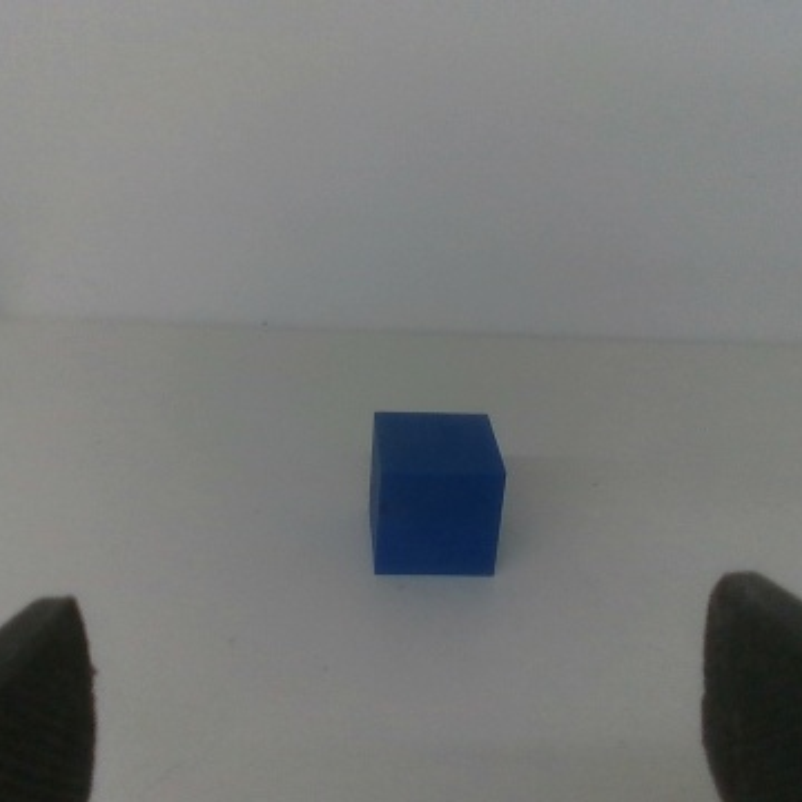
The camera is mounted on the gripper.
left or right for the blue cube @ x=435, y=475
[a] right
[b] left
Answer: a
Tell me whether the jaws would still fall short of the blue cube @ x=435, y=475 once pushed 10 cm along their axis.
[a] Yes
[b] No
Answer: a
